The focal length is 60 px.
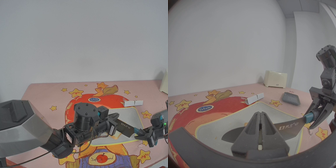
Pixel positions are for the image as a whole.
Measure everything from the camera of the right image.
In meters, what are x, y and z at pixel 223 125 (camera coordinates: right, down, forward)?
(-0.076, 0.106, 0.119)

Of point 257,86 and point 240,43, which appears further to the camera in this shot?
point 257,86

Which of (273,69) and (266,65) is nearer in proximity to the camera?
(266,65)

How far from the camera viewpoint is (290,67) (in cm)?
101.7

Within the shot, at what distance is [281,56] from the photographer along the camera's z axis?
0.95 meters

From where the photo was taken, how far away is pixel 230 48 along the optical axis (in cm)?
34.9

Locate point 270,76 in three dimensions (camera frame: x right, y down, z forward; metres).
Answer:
(0.180, -0.069, 0.522)

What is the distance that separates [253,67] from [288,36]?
1.16 metres

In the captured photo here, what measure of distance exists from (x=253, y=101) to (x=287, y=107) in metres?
0.16

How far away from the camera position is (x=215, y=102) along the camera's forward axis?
0.22 meters

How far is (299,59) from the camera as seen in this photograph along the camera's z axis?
803mm

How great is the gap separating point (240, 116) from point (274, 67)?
2.958 ft

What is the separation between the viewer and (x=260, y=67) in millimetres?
634

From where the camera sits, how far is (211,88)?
1.062ft

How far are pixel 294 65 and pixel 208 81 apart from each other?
133.1 centimetres

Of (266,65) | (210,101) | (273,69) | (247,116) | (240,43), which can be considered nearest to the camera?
(247,116)

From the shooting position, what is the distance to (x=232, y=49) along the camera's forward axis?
360mm
